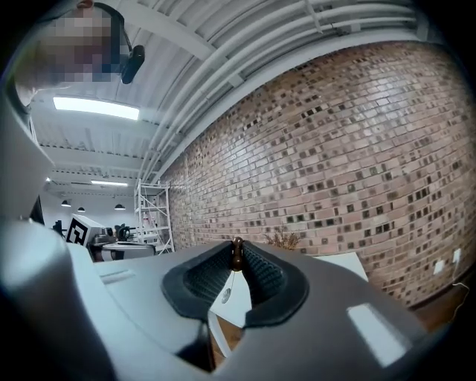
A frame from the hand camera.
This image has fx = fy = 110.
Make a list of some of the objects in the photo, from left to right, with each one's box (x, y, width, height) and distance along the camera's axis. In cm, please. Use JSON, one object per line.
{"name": "white metal scaffold", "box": [134, 179, 41, 76], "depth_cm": 241.4}
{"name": "dried brown plant", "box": [265, 225, 35, 25], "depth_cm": 69.1}

